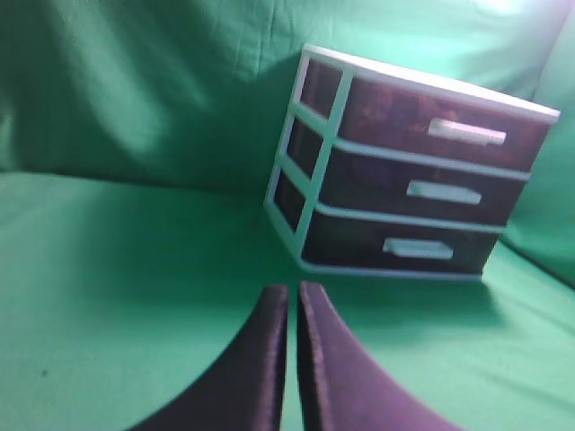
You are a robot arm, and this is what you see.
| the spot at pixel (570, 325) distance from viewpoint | 67 cm |
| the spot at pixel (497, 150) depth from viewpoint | 63 cm |
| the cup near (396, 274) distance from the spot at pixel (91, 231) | not in the image |
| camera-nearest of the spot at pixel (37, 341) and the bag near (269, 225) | not in view |
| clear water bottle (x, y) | no clear water bottle in this image |
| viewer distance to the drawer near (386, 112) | 57 cm |
